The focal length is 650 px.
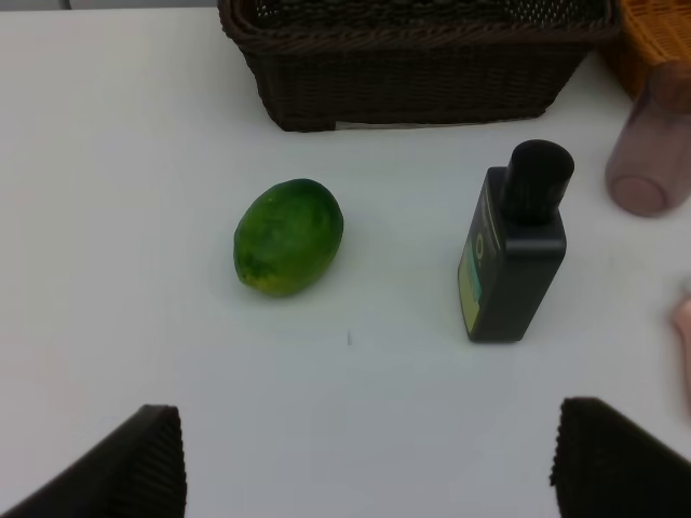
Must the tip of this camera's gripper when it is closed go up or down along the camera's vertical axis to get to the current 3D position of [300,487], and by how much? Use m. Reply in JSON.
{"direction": "down", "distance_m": 0.096}

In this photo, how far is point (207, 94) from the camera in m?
0.551

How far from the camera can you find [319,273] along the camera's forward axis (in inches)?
16.56

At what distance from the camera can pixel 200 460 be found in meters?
0.374

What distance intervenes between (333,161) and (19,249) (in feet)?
0.764

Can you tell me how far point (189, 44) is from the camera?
0.587 m

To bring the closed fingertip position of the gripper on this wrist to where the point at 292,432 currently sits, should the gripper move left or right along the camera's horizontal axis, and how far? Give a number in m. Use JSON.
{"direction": "left", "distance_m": 0.038}

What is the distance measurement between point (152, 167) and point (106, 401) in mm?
190

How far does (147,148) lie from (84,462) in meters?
0.447

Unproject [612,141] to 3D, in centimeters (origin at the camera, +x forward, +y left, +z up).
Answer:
(55.1, -21.9, 10.1)

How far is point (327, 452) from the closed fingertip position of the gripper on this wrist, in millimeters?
271

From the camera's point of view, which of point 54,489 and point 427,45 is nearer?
point 54,489

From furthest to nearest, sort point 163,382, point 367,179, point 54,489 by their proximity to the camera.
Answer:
point 367,179 > point 163,382 > point 54,489

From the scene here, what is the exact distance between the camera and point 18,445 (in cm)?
37.2

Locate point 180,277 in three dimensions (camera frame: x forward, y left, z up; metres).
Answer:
(0.445, 0.115, -0.010)

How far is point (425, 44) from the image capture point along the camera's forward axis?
44.6 cm

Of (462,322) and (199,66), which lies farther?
(199,66)

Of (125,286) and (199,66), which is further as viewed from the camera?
(199,66)

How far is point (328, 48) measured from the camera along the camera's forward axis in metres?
0.432

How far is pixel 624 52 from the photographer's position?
571 mm

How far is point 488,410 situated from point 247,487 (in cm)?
15.1

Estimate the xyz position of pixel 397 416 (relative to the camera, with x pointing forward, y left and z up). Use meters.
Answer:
(0.398, -0.029, -0.093)

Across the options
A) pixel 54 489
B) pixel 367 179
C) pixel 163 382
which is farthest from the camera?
pixel 367 179

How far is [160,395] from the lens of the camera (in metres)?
0.395

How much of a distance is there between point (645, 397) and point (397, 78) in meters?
0.276

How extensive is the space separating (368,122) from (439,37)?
10.3 centimetres

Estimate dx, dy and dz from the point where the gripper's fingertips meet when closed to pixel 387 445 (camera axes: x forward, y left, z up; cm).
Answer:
(26.3, -1.8, -7.8)
